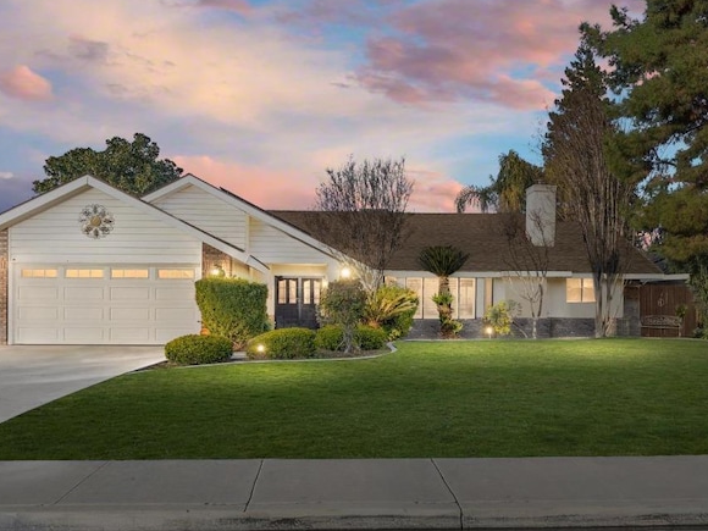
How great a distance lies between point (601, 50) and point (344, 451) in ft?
70.1

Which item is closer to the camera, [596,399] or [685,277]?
[596,399]

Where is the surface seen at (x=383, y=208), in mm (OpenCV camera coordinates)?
(998, -1992, 25781)

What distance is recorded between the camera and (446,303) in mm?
27091

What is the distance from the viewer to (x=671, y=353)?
66.5 feet

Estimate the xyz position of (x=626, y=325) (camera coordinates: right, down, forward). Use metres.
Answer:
(11.20, 2.47, 31.43)

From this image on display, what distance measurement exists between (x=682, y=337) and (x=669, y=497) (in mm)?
24406

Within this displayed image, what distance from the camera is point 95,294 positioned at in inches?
860

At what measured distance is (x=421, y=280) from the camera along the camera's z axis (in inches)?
1211

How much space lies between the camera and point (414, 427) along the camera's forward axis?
9545mm

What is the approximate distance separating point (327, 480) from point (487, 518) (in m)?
1.54

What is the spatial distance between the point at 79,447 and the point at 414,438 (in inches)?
153

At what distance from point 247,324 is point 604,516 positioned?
13.6 meters

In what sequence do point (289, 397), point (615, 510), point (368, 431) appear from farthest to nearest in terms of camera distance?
1. point (289, 397)
2. point (368, 431)
3. point (615, 510)

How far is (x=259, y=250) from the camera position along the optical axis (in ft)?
85.1

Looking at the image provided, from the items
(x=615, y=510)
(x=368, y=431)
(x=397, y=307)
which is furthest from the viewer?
(x=397, y=307)

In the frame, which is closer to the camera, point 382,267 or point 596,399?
point 596,399

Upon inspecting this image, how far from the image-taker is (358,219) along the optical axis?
25505 millimetres

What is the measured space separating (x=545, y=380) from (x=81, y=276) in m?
14.1

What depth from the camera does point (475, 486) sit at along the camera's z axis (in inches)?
269

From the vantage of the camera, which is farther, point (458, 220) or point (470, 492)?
point (458, 220)

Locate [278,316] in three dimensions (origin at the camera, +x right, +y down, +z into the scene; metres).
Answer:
(-2.82, 1.90, 27.28)

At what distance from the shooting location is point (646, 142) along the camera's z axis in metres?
23.8
